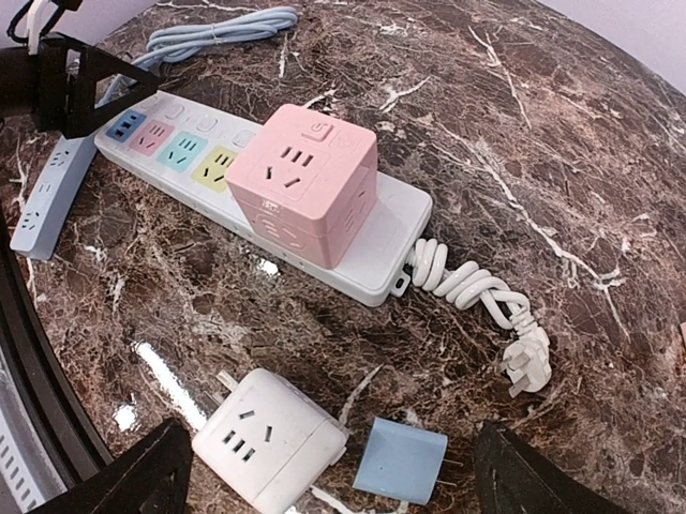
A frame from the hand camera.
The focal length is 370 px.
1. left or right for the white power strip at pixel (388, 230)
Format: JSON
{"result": "right"}
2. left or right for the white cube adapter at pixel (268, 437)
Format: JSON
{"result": "left"}
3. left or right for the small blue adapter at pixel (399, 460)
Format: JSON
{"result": "right"}
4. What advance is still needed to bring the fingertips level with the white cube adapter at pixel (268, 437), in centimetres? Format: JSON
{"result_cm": 4.0}
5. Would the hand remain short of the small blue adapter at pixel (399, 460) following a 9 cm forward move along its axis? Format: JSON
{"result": false}
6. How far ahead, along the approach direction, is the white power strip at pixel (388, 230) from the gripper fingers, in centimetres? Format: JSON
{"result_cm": 14.3}
